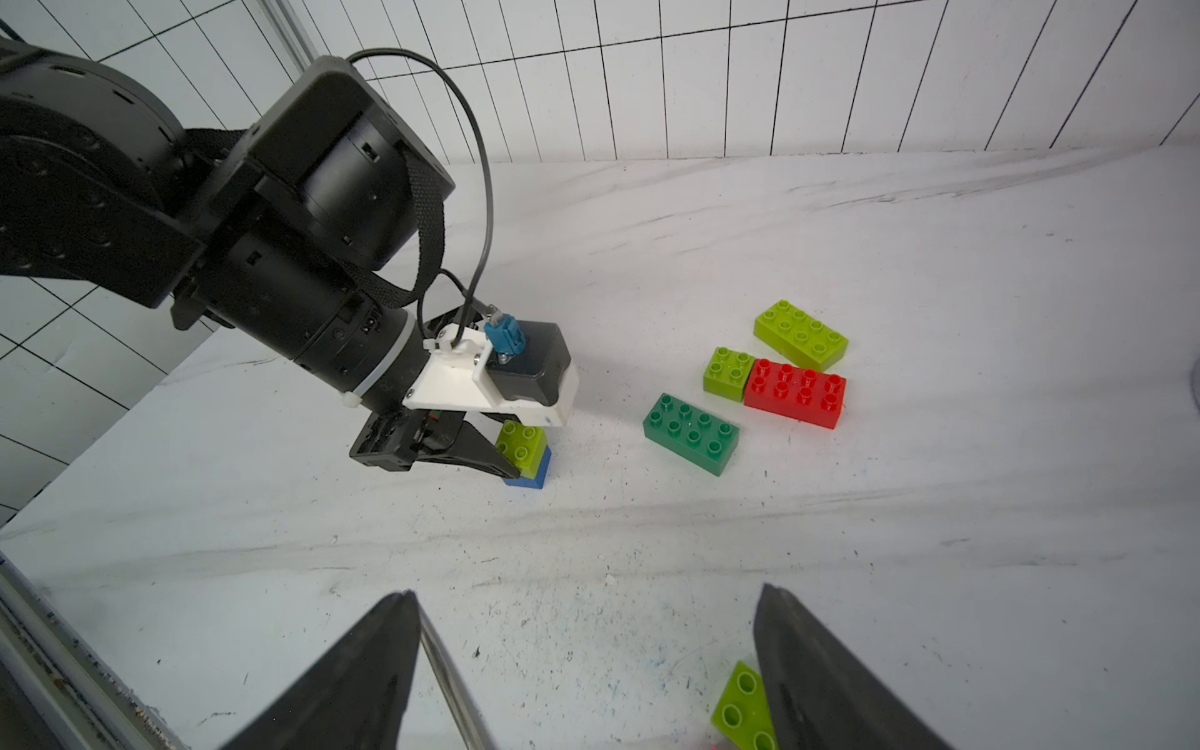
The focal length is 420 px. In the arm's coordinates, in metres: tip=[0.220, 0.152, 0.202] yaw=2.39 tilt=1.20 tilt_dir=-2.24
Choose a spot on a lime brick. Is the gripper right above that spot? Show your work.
Lime brick: at (789, 329)
Spot straight below the gripper: (655, 711)
Gap right in the image ≈ 0.137 m
Gap up in the image ≈ 0.230 m
Image right, in the arm's axes = (cos(yaw), sin(yaw)) = (cos(2.39), sin(2.39)) = (-0.731, 0.683)
Image up, in the arm's axes = (-sin(yaw), cos(yaw)) = (-0.683, -0.731)
Move = gap right * image right + gap up * image up = 0.137 * (-0.731, 0.683) + 0.230 * (-0.683, -0.731) = (-0.257, -0.075) m
New position = tip + move = (0.220, 0.152) + (-0.257, -0.075) = (-0.037, 0.077) m
Length of the move = sqrt((-0.257)^2 + (-0.075)^2) = 0.268 m
Lined up (within 0.02 m)? 0.268 >= 0.02, so no
